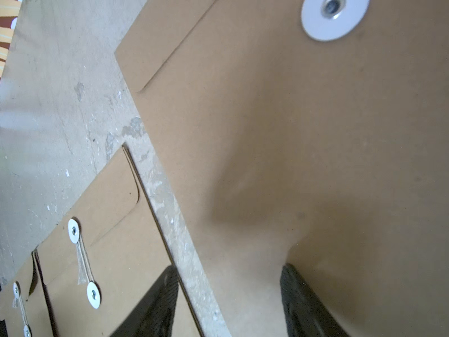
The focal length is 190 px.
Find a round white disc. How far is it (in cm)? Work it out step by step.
Position in the image: (73, 225)
Opposite edges: (73, 219), (73, 243)
Apparent size = 243 − 219 = 24 px
Physical size ≈ 2.6 cm
Depth = focal length × physical size / apparent size = 190 × 2.6 / 24 = 20.6 cm
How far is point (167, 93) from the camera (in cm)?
12.8
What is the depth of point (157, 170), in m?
0.14
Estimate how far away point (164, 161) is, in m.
0.13
